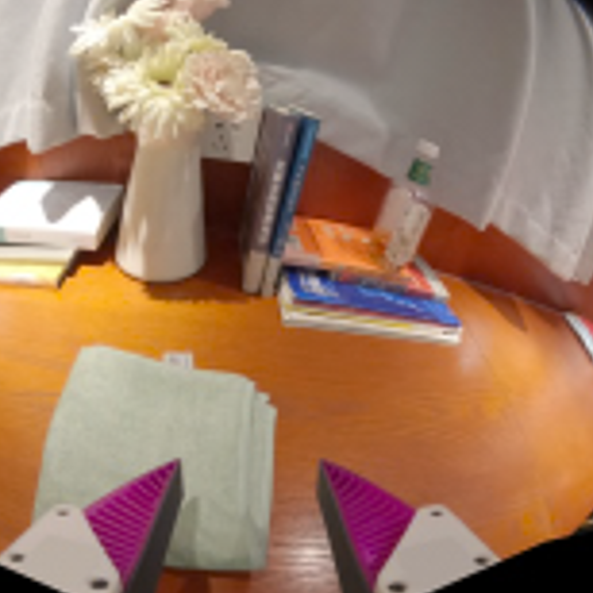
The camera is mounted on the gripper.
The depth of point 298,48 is 42 centimeters.
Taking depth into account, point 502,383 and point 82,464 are 56 centimeters apart.
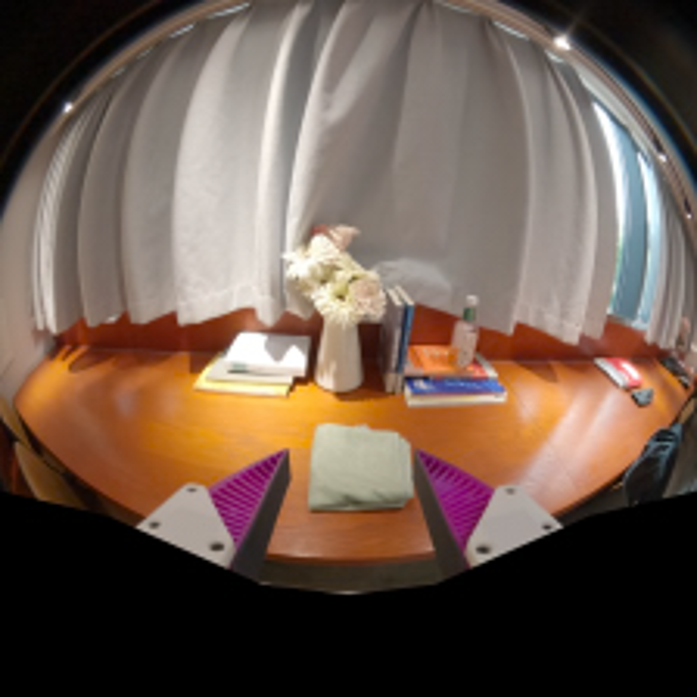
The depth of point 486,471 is 46 centimeters.
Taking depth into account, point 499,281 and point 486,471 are 48 centimeters apart.
